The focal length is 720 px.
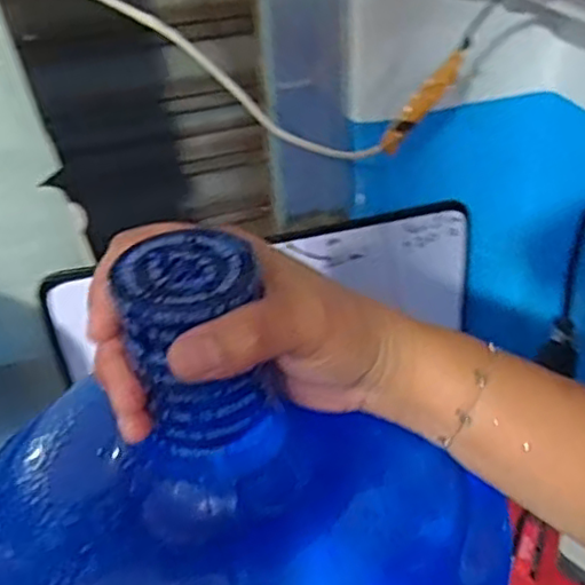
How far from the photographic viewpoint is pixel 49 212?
59.0 centimetres

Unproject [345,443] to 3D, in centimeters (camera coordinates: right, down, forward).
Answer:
(2.4, 6.7, 31.4)

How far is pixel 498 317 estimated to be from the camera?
0.760 meters

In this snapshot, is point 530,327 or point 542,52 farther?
point 530,327

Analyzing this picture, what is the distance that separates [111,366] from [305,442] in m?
0.091

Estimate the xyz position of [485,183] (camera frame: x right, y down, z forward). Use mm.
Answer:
(185, -102, 685)

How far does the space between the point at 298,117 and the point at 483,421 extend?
14.82 inches

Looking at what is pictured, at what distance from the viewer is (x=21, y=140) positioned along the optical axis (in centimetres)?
55.5

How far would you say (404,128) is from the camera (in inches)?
21.81

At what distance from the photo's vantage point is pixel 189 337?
239 mm

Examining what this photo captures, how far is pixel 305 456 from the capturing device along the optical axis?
0.311 m

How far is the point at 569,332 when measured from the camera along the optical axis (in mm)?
639

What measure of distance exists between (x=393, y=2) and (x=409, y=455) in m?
0.386

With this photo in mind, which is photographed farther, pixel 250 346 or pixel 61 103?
pixel 61 103

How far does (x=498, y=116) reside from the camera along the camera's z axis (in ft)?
2.117

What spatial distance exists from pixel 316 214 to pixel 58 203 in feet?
0.728

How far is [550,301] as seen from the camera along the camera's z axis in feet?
2.469

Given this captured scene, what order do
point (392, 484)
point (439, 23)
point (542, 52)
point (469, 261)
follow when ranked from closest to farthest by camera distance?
point (392, 484), point (439, 23), point (542, 52), point (469, 261)

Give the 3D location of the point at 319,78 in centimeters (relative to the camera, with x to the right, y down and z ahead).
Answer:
(2.4, -17.2, 60.1)

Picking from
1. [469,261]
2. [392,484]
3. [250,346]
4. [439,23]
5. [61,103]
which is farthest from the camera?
[61,103]

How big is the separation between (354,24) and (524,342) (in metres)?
0.385

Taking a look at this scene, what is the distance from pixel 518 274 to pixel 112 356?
0.562 m

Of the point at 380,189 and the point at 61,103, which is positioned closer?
the point at 380,189
